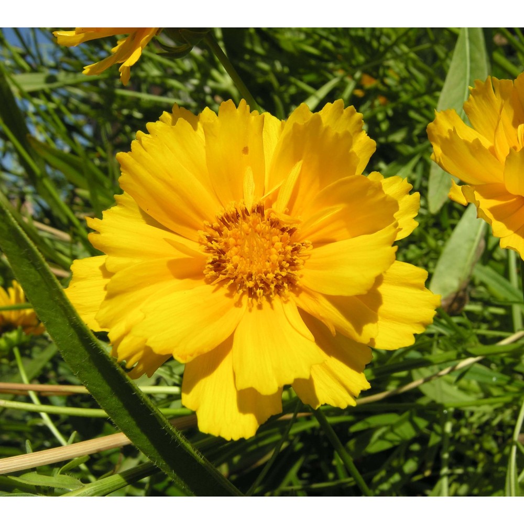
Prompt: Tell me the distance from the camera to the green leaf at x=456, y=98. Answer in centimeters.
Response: 13.2

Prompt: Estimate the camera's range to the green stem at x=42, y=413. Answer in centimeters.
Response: 11.8

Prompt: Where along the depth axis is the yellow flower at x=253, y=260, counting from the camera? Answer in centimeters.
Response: 10.9

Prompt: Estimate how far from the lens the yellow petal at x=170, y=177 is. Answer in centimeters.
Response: 10.5

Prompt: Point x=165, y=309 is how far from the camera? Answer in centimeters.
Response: 9.8

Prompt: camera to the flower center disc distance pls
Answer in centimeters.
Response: 11.0

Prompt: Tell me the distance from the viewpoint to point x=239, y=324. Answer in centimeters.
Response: 10.2

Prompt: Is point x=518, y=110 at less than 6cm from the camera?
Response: No.

